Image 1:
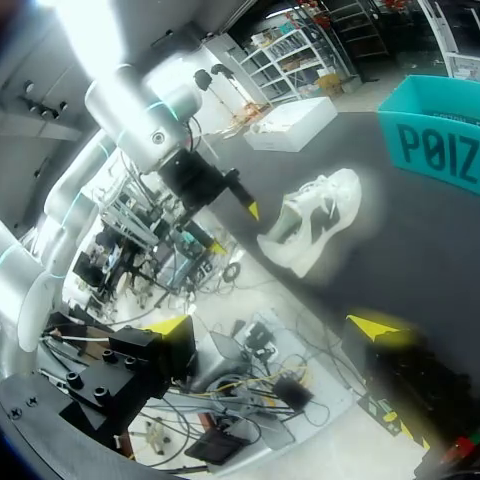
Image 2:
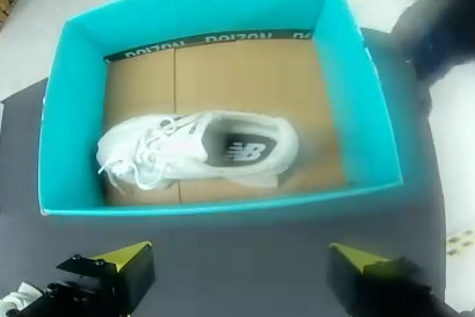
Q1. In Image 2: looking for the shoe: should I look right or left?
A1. left

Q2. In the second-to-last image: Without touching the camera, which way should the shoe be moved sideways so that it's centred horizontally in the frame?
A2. left

